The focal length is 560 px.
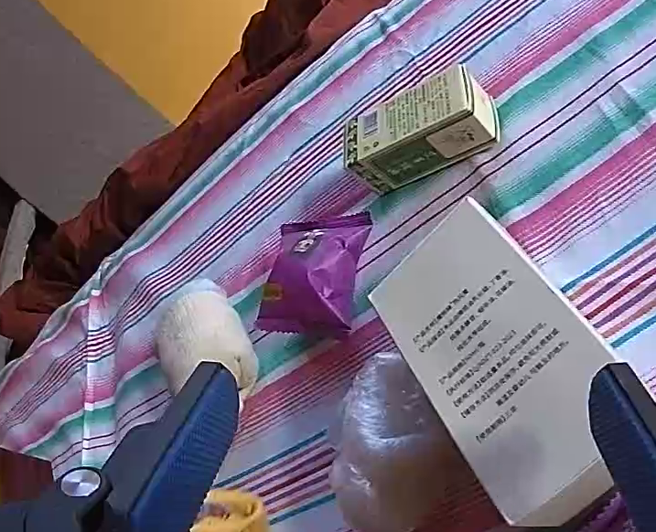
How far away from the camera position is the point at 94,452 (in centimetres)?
39.9

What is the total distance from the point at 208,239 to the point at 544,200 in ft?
0.804

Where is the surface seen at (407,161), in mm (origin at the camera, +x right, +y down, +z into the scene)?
(38, -50, 266)

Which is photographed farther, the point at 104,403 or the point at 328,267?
the point at 104,403

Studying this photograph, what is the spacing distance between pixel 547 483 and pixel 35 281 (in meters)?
0.719

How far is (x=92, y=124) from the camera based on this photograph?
3.192 feet

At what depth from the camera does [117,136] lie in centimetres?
99.2

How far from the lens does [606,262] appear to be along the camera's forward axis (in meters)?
0.194

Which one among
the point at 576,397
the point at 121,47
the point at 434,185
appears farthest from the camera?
the point at 121,47

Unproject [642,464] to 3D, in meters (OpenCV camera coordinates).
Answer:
(0.052, 0.036, 0.081)

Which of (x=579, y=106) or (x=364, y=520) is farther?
(x=579, y=106)

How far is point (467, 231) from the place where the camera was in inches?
7.11

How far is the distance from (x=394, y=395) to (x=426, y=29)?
0.767 feet

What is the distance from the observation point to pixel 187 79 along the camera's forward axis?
92.2cm

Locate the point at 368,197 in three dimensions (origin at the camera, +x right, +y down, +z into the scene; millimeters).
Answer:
(21, -36, 298)

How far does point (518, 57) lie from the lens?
26.5 centimetres

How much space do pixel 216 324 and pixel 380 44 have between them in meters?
0.209

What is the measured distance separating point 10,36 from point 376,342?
96.6cm

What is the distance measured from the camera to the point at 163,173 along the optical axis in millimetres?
471

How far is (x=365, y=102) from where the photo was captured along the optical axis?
33.5 centimetres

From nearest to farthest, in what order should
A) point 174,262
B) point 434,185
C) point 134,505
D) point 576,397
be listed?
point 134,505 → point 576,397 → point 434,185 → point 174,262

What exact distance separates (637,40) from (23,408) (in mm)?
649

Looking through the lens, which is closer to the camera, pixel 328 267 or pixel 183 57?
pixel 328 267
